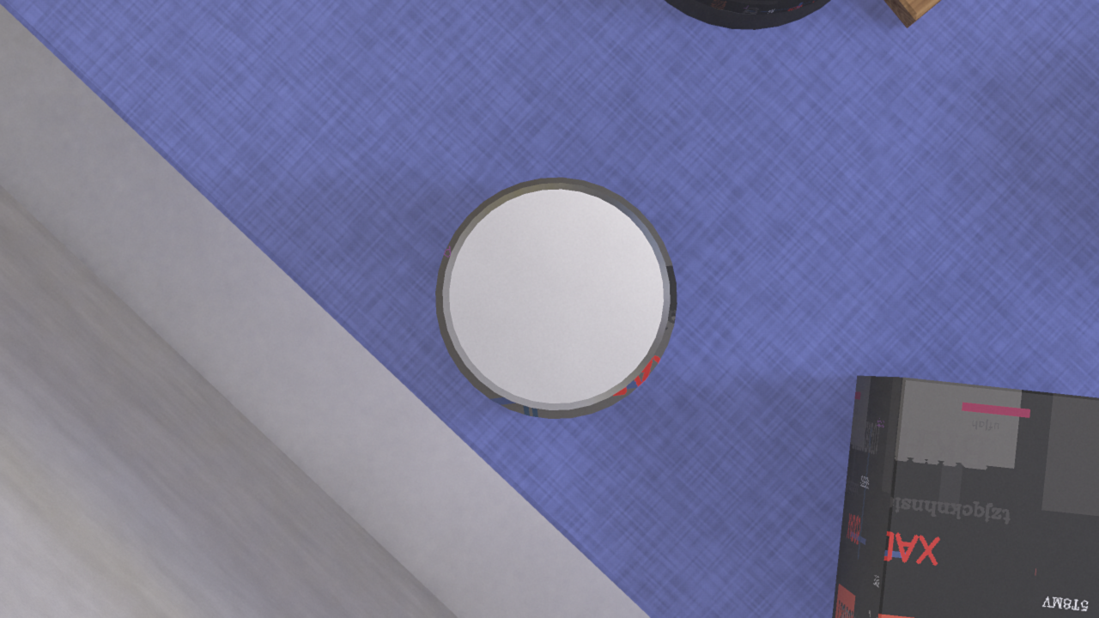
Input: distance from camera to the jar at column 555, row 298?
Output: Somewhere near 31.2 in.
Input: How far is pixel column 293, row 214 from the jar at column 555, row 298?
Output: Roughly 5.6 in.
Input: Does pixel column 64, row 221 appear closer to the camera than pixel column 868, row 413 in this picture? Yes or no?
Output: No.
